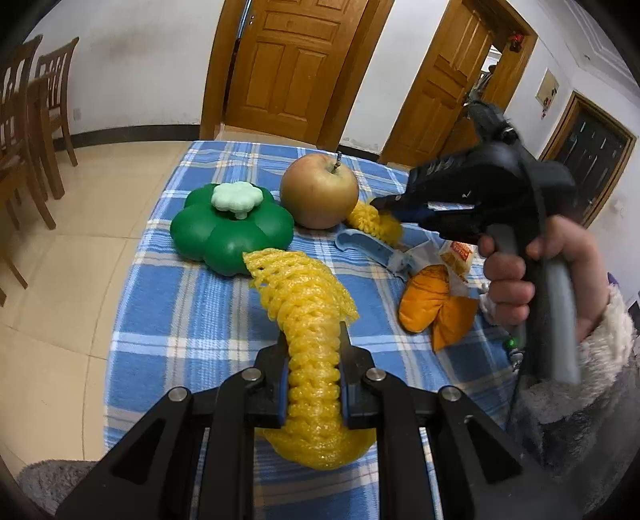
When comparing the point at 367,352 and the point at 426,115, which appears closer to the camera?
the point at 367,352

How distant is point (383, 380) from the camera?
72 mm

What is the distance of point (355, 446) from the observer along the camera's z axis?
69 millimetres

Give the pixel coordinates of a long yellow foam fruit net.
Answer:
[303,296]

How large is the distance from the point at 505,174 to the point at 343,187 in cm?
12.2

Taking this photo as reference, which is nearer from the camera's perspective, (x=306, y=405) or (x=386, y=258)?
(x=306, y=405)

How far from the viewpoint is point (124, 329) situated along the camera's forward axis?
11.0cm

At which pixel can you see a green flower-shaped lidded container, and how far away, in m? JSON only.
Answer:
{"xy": [230, 232], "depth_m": 0.152}

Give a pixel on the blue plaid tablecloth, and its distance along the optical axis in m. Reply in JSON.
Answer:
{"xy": [180, 303], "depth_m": 0.135}

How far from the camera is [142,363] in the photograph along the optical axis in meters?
0.103

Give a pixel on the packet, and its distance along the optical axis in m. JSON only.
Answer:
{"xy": [459, 256], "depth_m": 0.233}

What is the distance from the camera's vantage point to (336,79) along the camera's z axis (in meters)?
1.368

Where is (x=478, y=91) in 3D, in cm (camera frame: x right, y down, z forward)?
(157.0, -169.2, 154.6)

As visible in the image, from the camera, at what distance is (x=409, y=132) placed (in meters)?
1.832

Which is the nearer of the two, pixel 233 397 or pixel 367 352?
pixel 233 397

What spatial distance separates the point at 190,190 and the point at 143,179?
3.848 feet

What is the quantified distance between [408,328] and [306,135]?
1872 mm

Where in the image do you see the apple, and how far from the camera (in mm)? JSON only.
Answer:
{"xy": [317, 192], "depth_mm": 182}

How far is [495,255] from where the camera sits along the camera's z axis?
12.6 centimetres

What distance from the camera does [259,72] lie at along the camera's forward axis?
133.8 centimetres

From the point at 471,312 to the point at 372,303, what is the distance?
0.084 m

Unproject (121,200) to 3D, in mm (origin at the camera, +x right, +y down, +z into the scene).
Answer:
(-923, -303, 862)
